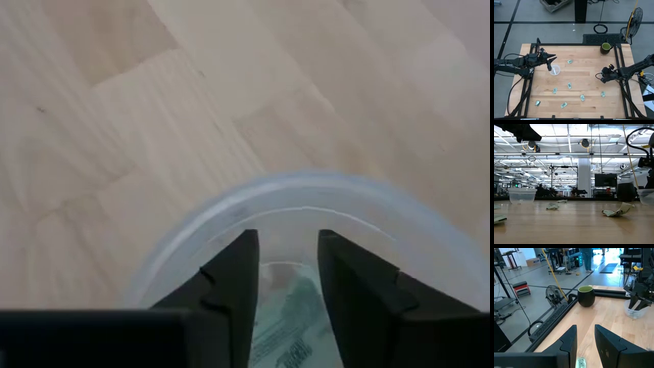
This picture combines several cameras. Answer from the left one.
Tell me the distance from the viewpoint to the green-and-white packet at (286, 317). Answer in a sentence. Relative to the camera, the green-and-white packet at (286, 317) sits at a depth of 132 millimetres.
Based on this photo, what's the distance between pixel (468, 15) and the green-and-white packet at (286, 317)? Answer in a sentence. The distance of pixel (468, 15) from the green-and-white packet at (286, 317) is about 209 millimetres.
I'd like the distance from the camera to pixel (218, 174). Answer in a sentence. From the lens, pixel (218, 174) is about 151 millimetres away.
